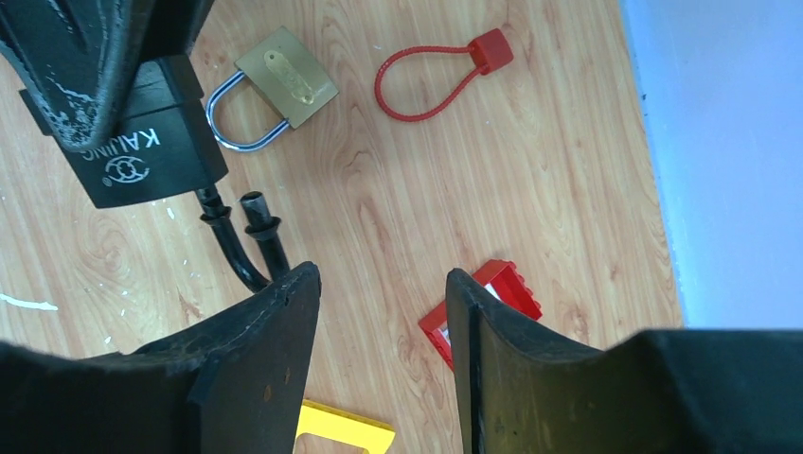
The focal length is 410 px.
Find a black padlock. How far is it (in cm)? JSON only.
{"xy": [157, 161], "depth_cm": 14.7}
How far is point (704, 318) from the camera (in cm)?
48.2
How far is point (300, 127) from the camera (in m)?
0.337
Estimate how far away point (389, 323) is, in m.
0.364
